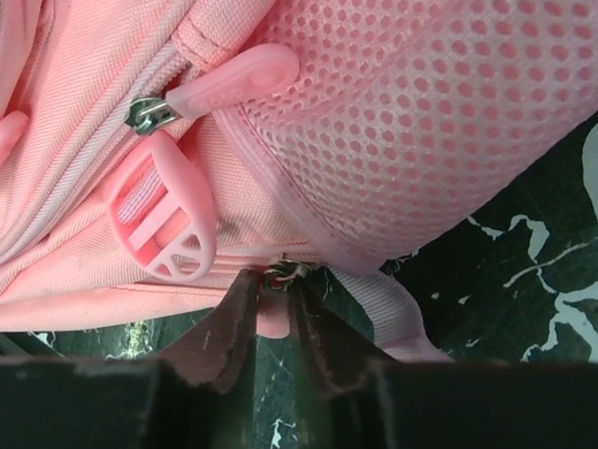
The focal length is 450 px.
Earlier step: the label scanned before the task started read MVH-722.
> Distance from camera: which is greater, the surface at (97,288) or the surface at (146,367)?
surface at (97,288)
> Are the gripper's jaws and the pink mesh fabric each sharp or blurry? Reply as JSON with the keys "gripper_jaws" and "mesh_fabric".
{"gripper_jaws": "blurry", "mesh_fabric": "sharp"}
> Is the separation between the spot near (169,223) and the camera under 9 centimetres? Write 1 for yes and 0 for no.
0
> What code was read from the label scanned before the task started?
MVH-722
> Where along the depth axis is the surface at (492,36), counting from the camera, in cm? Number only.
8.7
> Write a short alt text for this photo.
Gripper at a zipper on a pink bag
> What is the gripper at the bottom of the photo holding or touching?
Its jaws are at a metal zipper slider with a pink pull.
